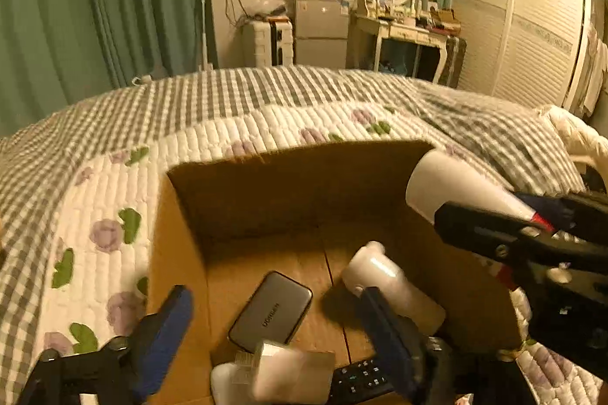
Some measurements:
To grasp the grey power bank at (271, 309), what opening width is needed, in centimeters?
4.3 cm
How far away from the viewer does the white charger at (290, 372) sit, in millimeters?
152 mm
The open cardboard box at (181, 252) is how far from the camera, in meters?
0.185 m
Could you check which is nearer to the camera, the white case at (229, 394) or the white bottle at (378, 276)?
the white case
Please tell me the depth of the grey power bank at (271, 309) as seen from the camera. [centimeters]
19.4 cm
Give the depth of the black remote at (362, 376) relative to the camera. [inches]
6.9 in
